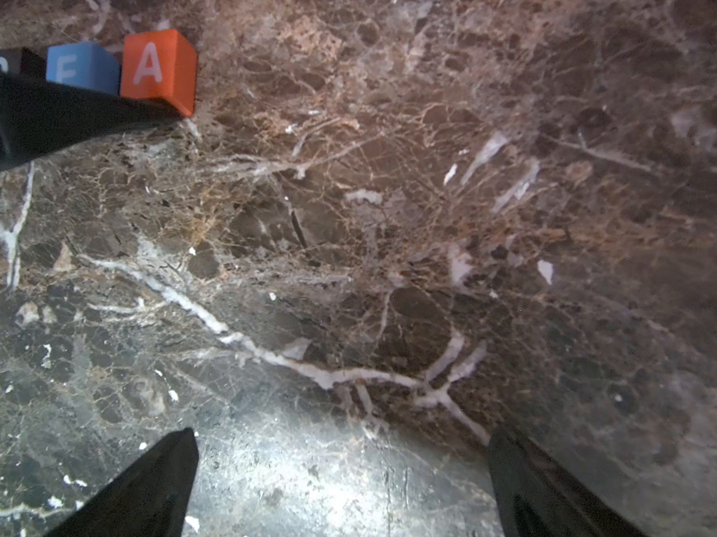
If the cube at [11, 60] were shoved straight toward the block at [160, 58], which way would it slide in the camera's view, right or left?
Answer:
Right.
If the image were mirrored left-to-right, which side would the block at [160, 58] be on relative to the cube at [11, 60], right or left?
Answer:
Left.
